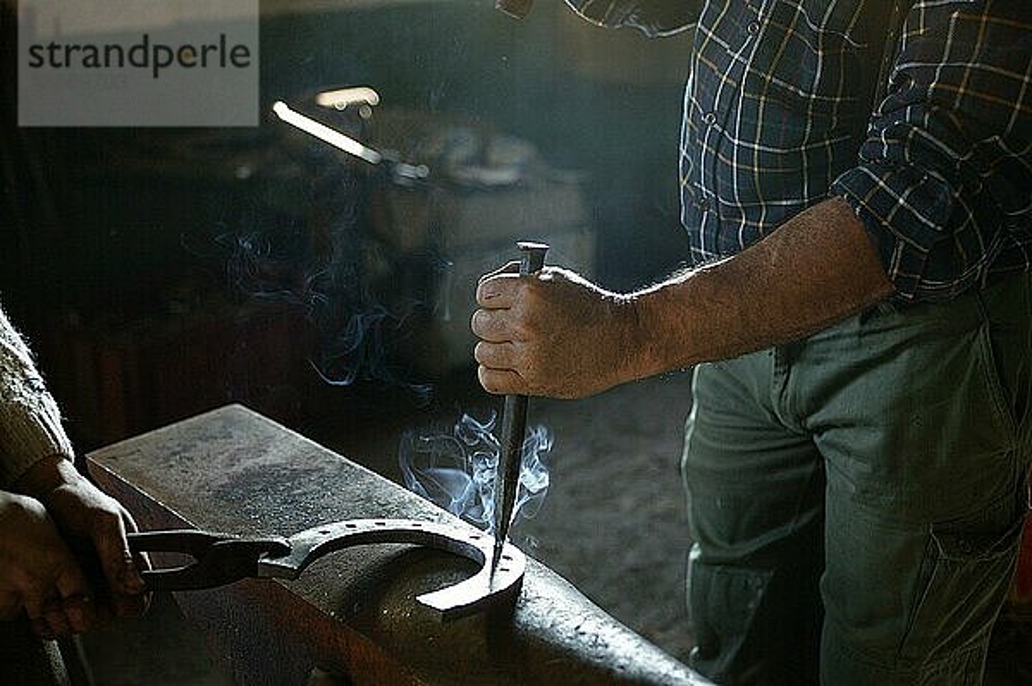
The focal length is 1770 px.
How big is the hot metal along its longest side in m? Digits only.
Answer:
0.18
